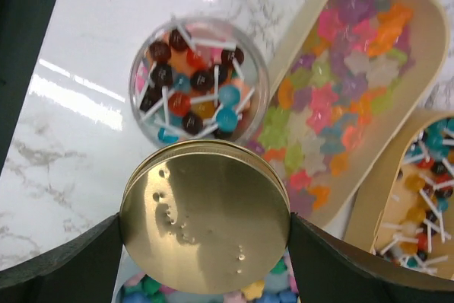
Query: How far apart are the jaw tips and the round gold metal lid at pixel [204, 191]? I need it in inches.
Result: about 1.0 inches
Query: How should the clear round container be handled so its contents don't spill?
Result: Keep it upright and move it slowly, since it is open and full of small pieces.
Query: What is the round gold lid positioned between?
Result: The gripper's two dark fingers
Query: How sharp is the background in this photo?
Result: The background is blurry and out of focus.
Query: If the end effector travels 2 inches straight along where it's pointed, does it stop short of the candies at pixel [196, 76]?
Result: yep
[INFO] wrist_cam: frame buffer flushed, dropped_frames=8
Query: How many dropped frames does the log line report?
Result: 8 frames
